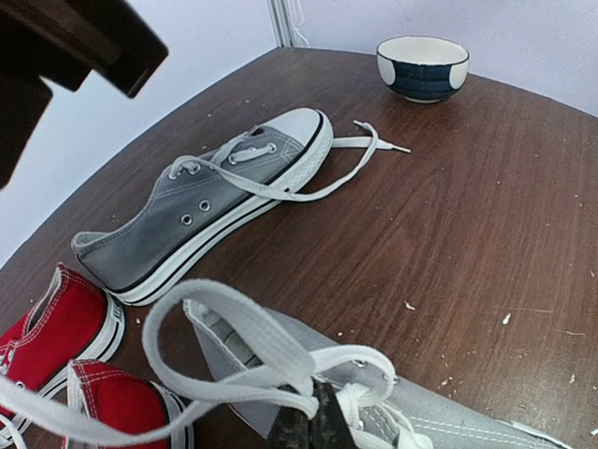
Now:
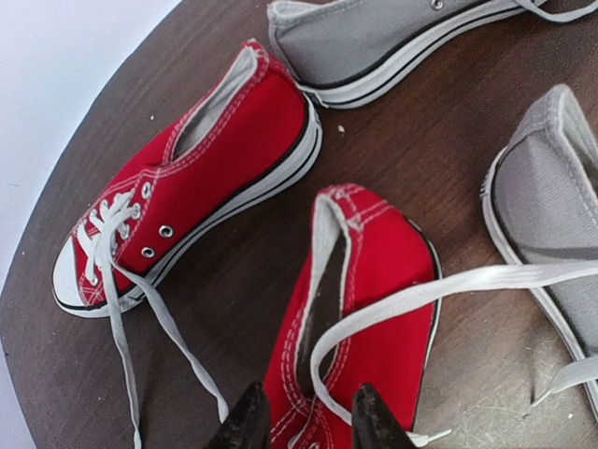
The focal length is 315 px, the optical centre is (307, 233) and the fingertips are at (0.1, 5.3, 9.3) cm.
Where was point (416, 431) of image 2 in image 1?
out of view
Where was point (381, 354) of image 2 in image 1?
out of view
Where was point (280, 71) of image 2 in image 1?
[78, 284]
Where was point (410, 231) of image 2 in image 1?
[143, 390]
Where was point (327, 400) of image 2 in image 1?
out of view
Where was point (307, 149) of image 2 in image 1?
[108, 336]
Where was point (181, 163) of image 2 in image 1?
[26, 339]
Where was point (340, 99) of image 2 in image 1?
[132, 299]
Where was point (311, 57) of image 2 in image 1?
[104, 271]
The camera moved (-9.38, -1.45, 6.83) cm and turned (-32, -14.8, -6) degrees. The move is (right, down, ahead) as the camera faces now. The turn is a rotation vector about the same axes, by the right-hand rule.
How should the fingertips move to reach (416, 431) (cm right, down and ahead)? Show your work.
Same point in image 1: out of view, so can't triangulate
Depth by eye ≈ 13.7 cm
Right of the camera ≈ 5.8 cm
Down from the camera ≈ 10.4 cm
From the fingertips = (right, down, depth) − fingertips = (5.8, 10.4, 13.7) − (0.1, 5.3, 9.3) = (5.7, 5.1, 4.4) cm
Between the fingers? no
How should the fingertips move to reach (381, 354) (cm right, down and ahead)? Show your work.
Same point in image 1: out of view, so can't triangulate
Depth by eye ≈ 11.3 cm
Right of the camera ≈ 2.9 cm
Down from the camera ≈ 4.6 cm
From the fingertips = (right, down, depth) − fingertips = (2.9, 4.6, 11.3) − (0.1, 5.3, 9.3) = (2.8, -0.7, 2.0) cm
Between the fingers? no
